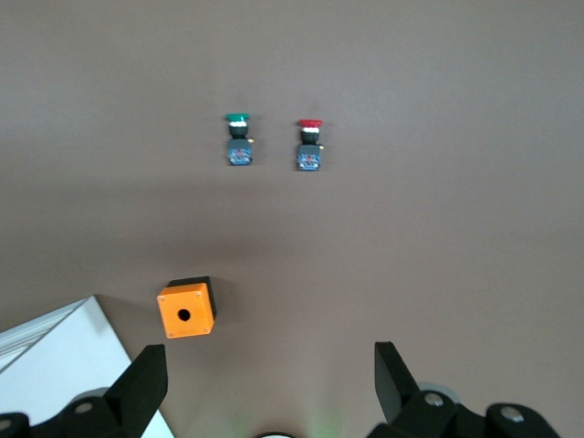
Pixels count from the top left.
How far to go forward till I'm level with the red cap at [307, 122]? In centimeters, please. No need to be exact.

40 centimeters

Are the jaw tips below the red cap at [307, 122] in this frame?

yes

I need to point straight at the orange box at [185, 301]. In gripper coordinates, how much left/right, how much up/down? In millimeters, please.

159 millimeters to the left, 116 millimeters down

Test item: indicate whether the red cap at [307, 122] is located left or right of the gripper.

right

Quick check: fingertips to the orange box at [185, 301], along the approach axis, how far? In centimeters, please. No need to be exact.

39 centimeters

